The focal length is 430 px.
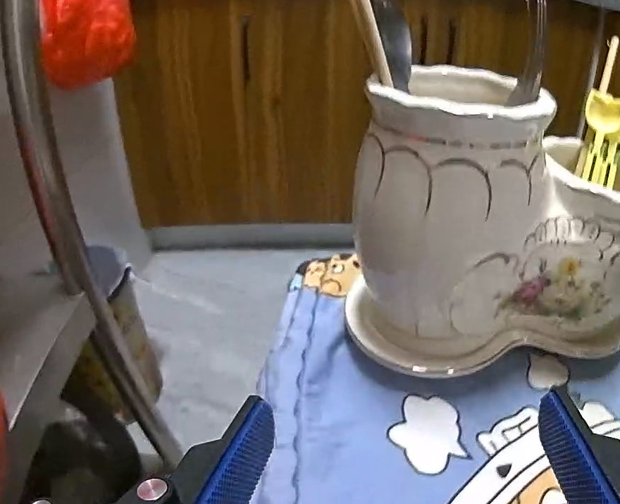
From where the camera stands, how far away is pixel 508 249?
0.17 meters

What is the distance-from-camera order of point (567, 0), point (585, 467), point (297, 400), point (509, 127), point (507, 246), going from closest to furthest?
point (585, 467), point (509, 127), point (507, 246), point (297, 400), point (567, 0)

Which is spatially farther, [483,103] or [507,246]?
[483,103]

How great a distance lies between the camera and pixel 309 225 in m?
1.19

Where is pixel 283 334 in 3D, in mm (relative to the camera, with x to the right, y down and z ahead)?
(-17, 49, 262)

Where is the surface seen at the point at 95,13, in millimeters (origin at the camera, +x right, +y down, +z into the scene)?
(-433, -449, 663)

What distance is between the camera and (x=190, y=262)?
4.064 ft

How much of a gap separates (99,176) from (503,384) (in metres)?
1.03

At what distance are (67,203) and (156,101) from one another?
0.76 metres

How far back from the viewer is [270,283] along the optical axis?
3.718ft

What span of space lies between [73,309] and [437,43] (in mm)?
884

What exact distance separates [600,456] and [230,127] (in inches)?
42.19

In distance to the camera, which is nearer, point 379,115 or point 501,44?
point 379,115

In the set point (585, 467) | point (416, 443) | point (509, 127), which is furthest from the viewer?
point (416, 443)

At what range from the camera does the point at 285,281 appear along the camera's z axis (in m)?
1.14

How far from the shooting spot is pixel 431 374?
20.7 centimetres

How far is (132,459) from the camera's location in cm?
54.4

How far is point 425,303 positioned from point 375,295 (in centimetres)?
3.3

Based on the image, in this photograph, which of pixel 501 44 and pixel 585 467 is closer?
pixel 585 467

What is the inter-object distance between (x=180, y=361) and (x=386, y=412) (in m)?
0.81

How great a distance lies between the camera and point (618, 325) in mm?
216

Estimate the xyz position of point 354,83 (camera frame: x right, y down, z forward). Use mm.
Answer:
(88, -393, 958)

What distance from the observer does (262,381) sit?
23.8 cm
